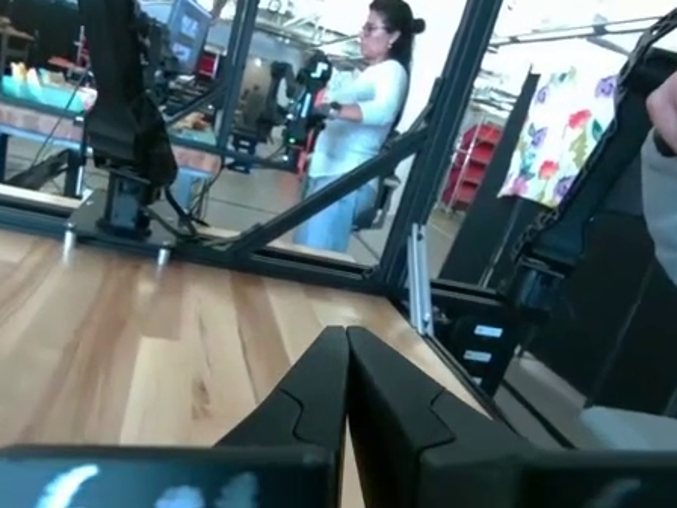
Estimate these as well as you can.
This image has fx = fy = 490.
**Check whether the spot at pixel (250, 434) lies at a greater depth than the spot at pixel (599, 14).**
no

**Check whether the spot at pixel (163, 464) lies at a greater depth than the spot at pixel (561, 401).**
no

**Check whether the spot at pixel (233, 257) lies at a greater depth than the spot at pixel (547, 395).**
no

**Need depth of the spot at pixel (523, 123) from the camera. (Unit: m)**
3.61

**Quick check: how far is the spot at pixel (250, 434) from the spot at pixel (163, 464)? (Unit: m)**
0.03

